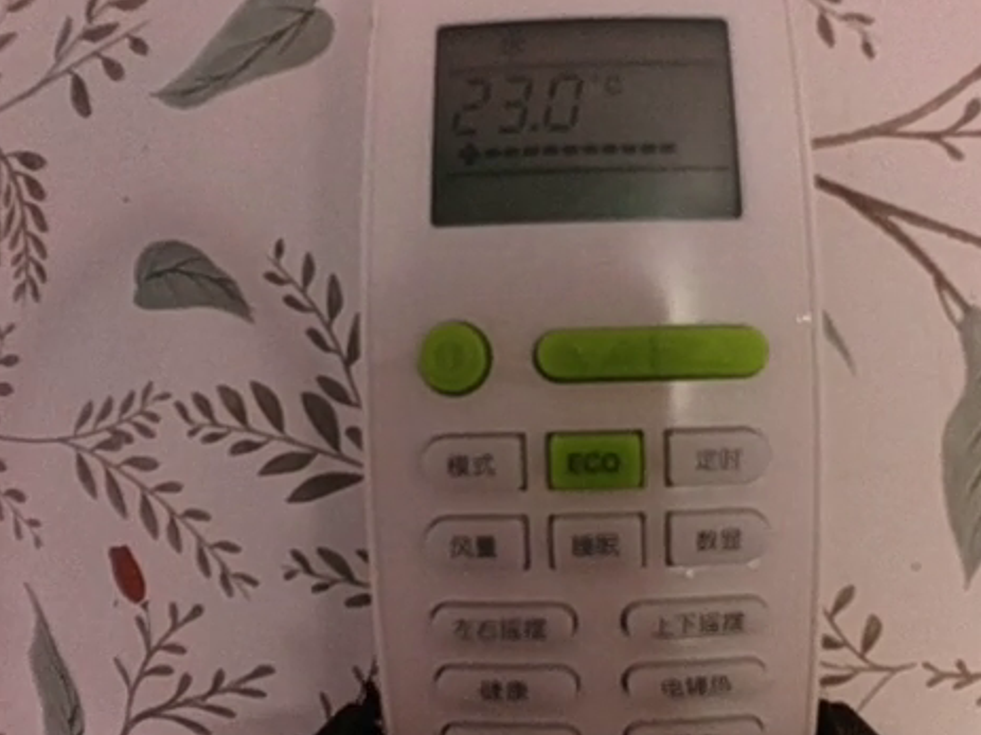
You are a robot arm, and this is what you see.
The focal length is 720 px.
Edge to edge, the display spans 0.036 m.
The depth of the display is 0.082 m.
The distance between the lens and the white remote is 0.081 m.
